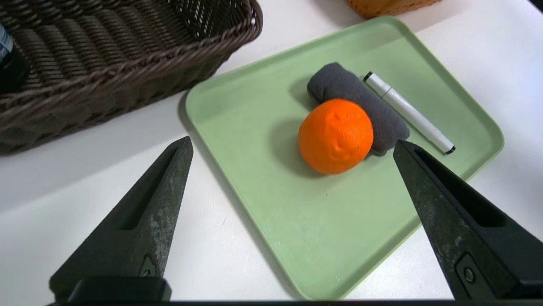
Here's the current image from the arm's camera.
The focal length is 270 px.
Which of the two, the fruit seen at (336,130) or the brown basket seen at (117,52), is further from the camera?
The brown basket is the farther one.
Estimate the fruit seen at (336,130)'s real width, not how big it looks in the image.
I'd say 7.6 centimeters.
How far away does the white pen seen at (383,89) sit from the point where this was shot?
About 36.8 centimeters from the camera.
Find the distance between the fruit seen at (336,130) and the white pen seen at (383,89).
16.0 centimeters or so.
